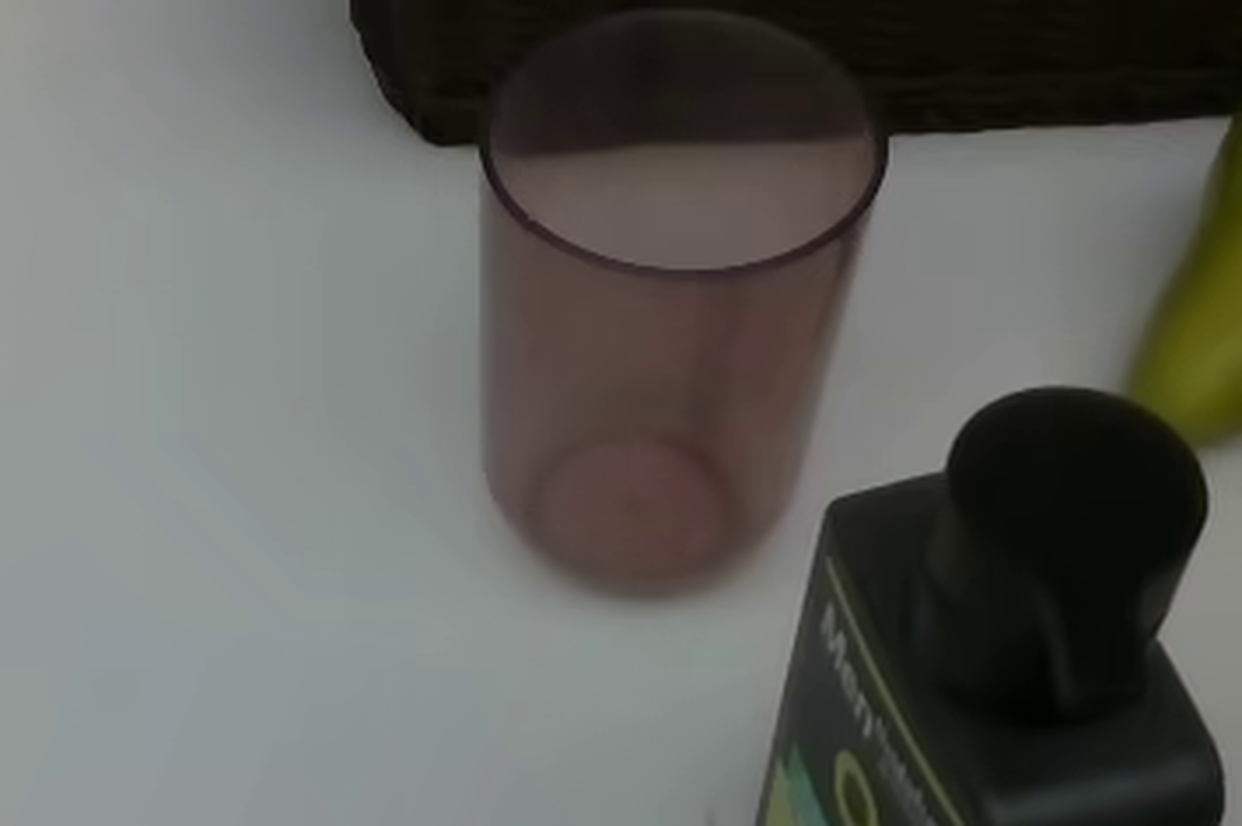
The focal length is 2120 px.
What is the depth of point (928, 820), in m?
0.283
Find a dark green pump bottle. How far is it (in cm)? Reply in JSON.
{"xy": [988, 771], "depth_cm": 27.0}
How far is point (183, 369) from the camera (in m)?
0.449
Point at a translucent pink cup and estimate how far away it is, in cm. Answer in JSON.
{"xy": [680, 299], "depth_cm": 33.7}
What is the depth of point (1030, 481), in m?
0.256
